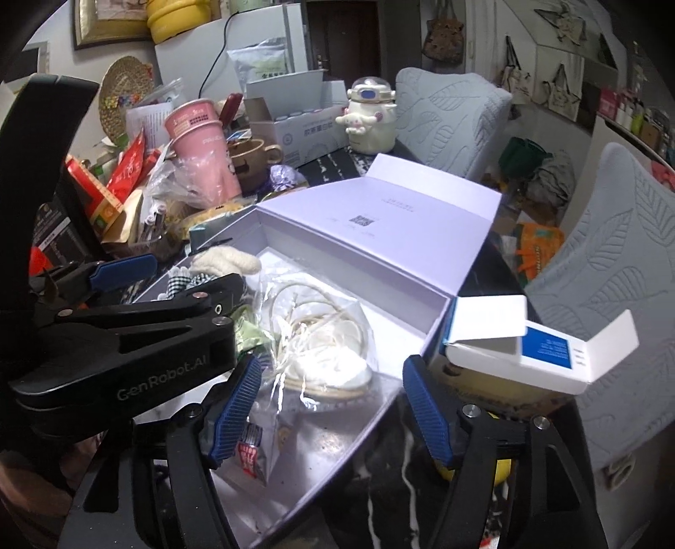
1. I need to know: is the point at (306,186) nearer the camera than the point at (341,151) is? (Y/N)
Y
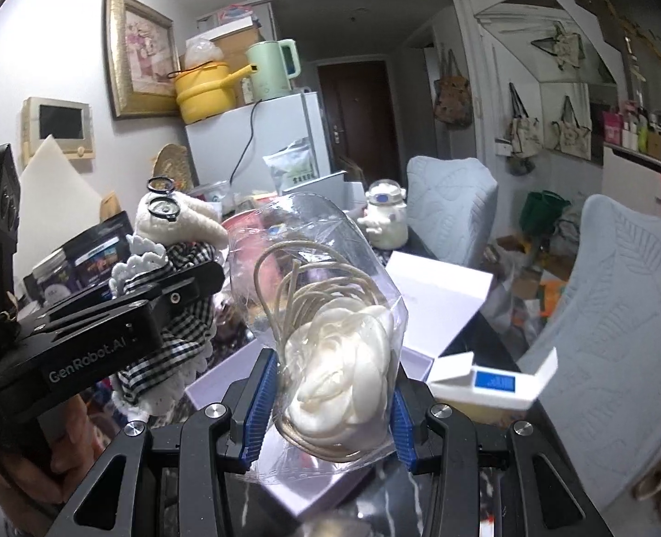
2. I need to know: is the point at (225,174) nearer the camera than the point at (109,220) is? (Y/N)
N
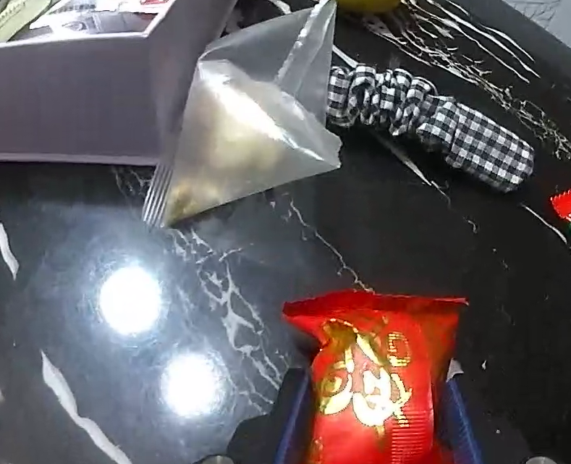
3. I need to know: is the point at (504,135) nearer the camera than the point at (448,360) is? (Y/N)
N
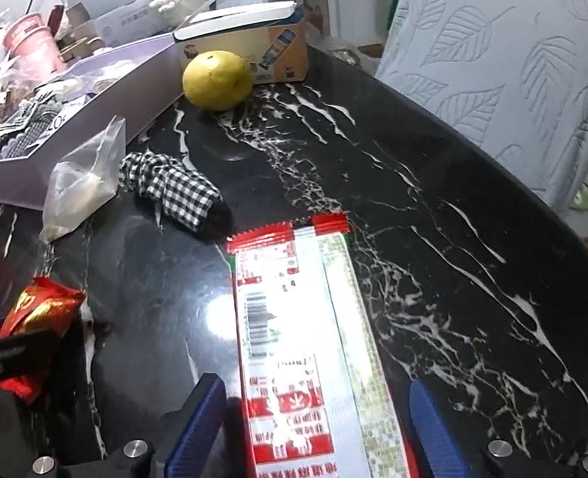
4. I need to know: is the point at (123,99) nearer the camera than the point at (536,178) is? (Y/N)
Y
